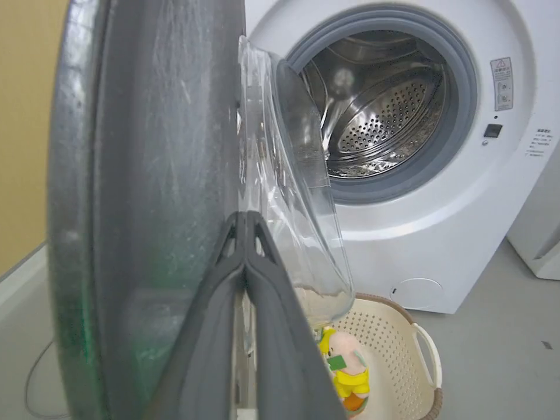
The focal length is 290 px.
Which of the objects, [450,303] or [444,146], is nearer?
[444,146]

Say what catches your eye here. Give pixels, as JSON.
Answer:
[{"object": "washing machine door", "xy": [155, 146]}, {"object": "clear glass bowl", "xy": [289, 192]}]

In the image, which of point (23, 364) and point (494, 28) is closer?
point (494, 28)

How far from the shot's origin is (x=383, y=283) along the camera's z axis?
0.69 metres

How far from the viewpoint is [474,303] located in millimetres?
793

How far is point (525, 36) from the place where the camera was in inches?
15.51

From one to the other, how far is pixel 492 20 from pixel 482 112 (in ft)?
0.43

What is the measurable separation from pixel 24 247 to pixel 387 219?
0.97 meters

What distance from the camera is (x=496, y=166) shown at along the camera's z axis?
1.677 feet

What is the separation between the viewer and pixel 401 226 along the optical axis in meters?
0.61

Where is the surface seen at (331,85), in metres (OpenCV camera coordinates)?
(0.143, -0.354, 0.817)

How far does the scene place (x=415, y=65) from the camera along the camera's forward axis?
2.481ft

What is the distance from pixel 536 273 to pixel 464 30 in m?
0.79

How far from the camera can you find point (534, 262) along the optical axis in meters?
0.88

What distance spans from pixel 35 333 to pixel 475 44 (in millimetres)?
1071

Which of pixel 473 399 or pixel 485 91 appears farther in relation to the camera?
pixel 473 399

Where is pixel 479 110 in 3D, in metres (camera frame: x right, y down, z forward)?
(0.316, -0.158, 0.470)

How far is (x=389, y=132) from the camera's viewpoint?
84.4 cm
